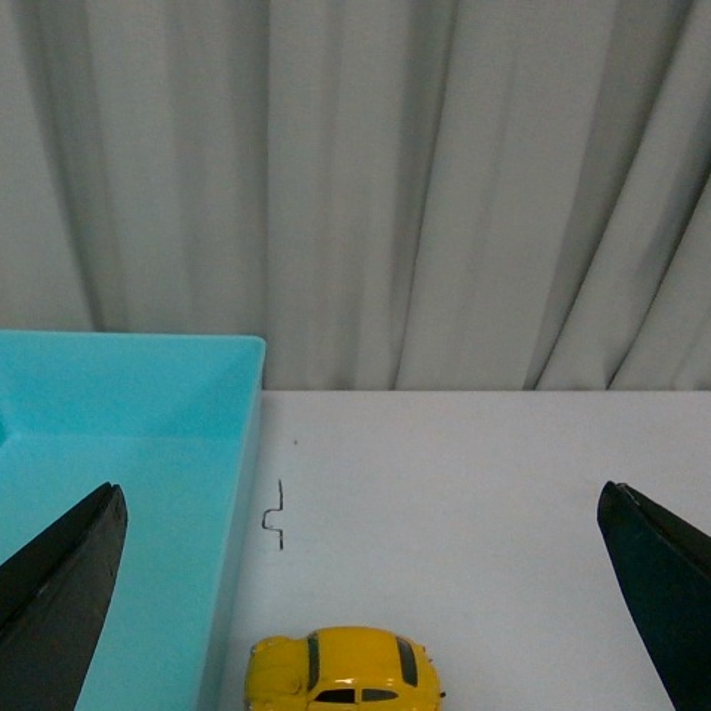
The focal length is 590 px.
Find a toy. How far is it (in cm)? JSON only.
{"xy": [341, 667], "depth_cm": 29.9}
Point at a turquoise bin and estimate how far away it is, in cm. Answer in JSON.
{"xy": [28, 418], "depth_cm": 51.4}
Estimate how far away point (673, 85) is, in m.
0.424
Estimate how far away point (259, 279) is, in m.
0.519
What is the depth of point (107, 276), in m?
0.510
